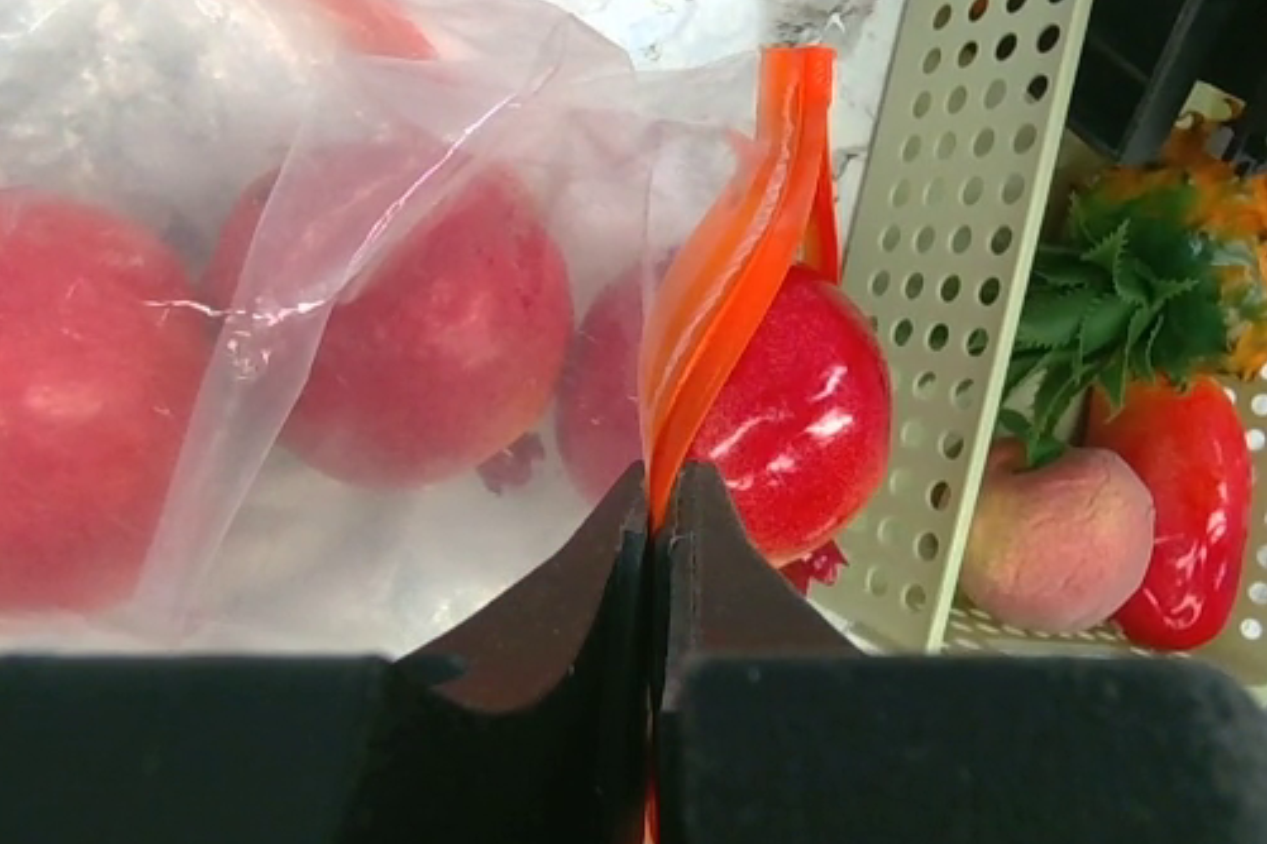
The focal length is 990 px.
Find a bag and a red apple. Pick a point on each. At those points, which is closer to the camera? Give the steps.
Bag: pixel (208, 130), depth ≈ 23.3 cm
Red apple: pixel (51, 332), depth ≈ 19.3 cm
Comparison: 19.3 < 23.3
Closer to the camera: red apple
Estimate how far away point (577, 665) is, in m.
0.074
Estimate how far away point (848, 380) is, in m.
0.217
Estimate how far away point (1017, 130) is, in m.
0.281
